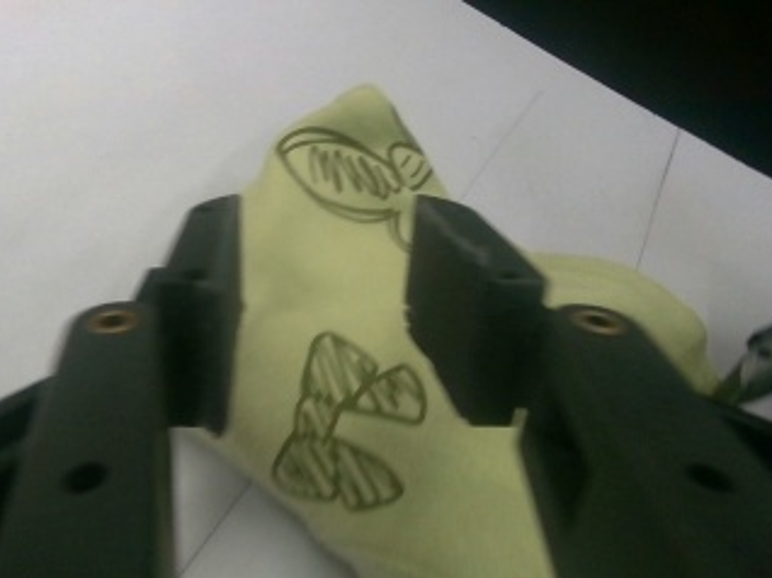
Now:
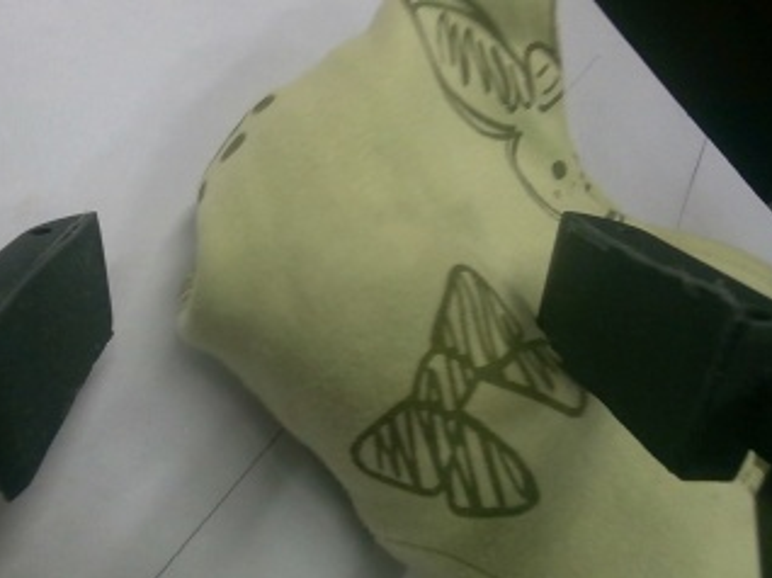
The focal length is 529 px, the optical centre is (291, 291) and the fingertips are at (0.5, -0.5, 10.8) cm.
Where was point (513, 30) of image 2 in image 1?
[372, 140]
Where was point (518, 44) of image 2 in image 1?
[380, 149]
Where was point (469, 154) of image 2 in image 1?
[347, 242]
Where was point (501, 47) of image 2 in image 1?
[366, 154]
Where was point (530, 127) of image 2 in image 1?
[405, 205]
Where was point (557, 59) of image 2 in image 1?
[417, 149]
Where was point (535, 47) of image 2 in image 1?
[395, 146]
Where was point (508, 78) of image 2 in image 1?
[376, 176]
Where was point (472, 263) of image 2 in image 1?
[337, 327]
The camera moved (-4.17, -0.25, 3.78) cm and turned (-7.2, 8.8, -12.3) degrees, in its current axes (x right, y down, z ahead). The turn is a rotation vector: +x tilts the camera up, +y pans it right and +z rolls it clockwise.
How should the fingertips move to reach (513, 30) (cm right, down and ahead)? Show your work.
Match in image 1: (372, 140)
Lens distortion: small
Corrected for the turn = (372, 140) rotated by (7.2, -8.8, 12.3) degrees = (331, 82)
Disparity in x = 331 - 513 = -182 px
Pixels from centre = 331 - 291 = 40 px
Depth = (focal length * move right - pixels from centre * move ahead) / disparity = (529 * (-4.17) - 40 * 3.78) / (-182) = (-2205.93 - 151.2) / (-182) = -2357.13 / (-182) = 13.0 cm
Right of the camera = (x - centre x) * depth / focal length = (513 - 291) * 13.0 / 529 = 5.5 cm
Down from the camera = (y - centre y) * depth / focal length = (30 - 291) * 13.0 / 529 = -6.4 cm
Offset = (right, down, depth) - fingertips = (5.5, -6.4, 13.0) - (0.5, -0.5, 10.8) = (5.0, -5.9, 2.2) cm
If I closed now, would that point be between the fingertips? no
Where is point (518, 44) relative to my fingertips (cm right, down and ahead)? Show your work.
Match in image 1: (380, 149)
Lens distortion: small
Corrected for the turn = (380, 149) rotated by (7.2, -8.8, 12.3) degrees = (336, 93)
Disparity in x = 336 - 518 = -182 px
Pixels from centre = 336 - 291 = 45 px
Depth = (focal length * move right - pixels from centre * move ahead) / disparity = (529 * (-4.17) - 45 * 3.78) / (-182) = (-2205.93 - 170.1) / (-182) = -2376.03 / (-182) = 13.1 cm
Right of the camera = (x - centre x) * depth / focal length = (518 - 291) * 13.1 / 529 = 5.6 cm
Down from the camera = (y - centre y) * depth / focal length = (44 - 291) * 13.1 / 529 = -6.1 cm
Offset = (right, down, depth) - fingertips = (5.6, -6.1, 13.1) - (0.5, -0.5, 10.8) = (5.1, -5.6, 2.3) cm
If I closed now, would that point be between the fingertips? no
